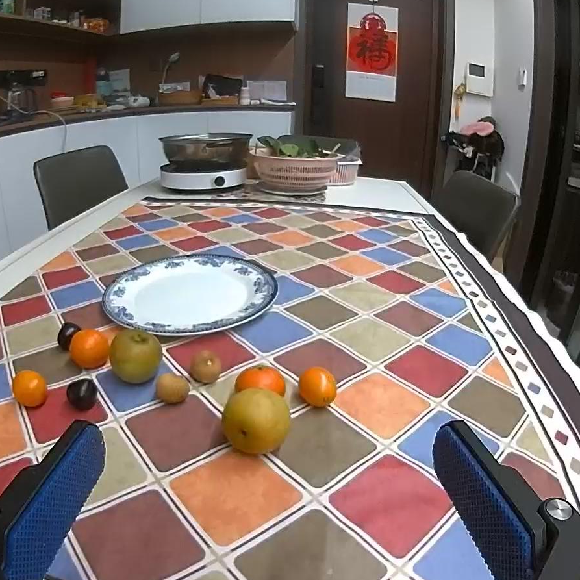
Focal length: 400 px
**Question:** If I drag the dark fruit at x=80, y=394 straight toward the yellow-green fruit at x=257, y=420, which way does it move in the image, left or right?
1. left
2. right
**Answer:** 2

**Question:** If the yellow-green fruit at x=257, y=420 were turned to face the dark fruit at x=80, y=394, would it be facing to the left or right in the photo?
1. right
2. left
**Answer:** 2

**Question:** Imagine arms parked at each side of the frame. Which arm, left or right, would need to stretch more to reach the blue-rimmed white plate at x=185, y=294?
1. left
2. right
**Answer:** 2

